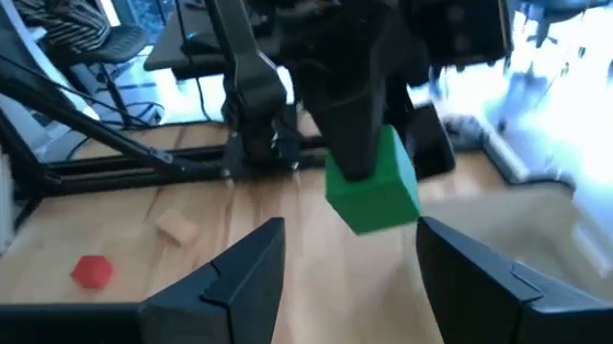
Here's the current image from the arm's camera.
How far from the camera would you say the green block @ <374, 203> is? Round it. 6 inches
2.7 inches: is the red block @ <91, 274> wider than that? No
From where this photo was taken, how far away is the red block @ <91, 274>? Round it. 17 inches
